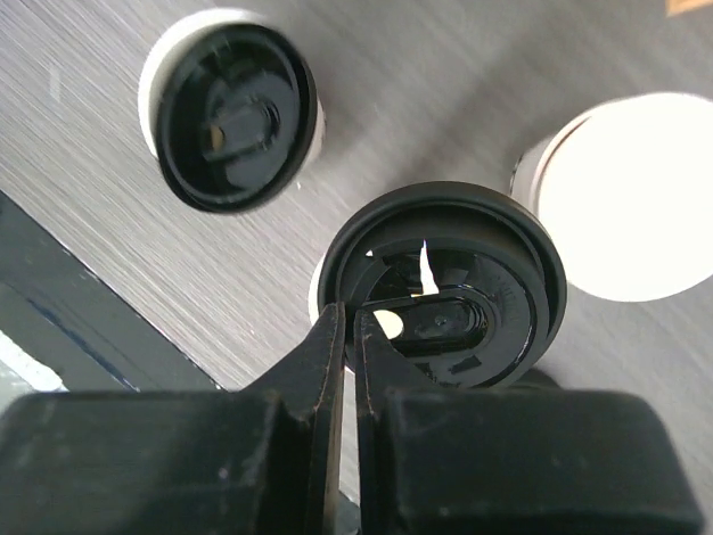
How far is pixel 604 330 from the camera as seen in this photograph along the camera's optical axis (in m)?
0.333

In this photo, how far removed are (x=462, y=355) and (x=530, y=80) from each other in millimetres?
227

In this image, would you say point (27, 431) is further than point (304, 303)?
No

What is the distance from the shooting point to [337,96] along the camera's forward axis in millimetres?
314

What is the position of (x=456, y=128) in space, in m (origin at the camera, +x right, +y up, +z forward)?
(0.070, 0.098, 0.311)

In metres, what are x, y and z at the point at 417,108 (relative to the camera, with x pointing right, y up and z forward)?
(0.043, 0.111, 0.310)

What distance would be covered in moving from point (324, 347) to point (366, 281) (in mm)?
47

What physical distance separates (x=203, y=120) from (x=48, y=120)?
0.200 metres

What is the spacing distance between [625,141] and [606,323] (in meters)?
0.190

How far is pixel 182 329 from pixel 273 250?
10.6cm

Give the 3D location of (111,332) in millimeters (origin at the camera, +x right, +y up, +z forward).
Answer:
(-209, -56, 378)

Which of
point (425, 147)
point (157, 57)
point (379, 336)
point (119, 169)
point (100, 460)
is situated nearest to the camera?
point (100, 460)

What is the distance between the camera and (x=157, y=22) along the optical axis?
12.40 inches

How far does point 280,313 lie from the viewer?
14.09 inches

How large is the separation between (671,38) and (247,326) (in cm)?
36.0

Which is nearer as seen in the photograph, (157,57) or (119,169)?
(157,57)

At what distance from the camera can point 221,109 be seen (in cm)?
22.4

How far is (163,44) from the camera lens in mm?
214

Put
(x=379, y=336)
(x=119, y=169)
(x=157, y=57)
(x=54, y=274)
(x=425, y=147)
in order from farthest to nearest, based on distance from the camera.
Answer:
(x=54, y=274), (x=119, y=169), (x=425, y=147), (x=157, y=57), (x=379, y=336)

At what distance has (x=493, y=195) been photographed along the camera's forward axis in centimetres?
14.4

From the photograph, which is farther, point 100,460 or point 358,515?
point 358,515

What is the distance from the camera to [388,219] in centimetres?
14.9

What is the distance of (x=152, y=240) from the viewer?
1.164 ft
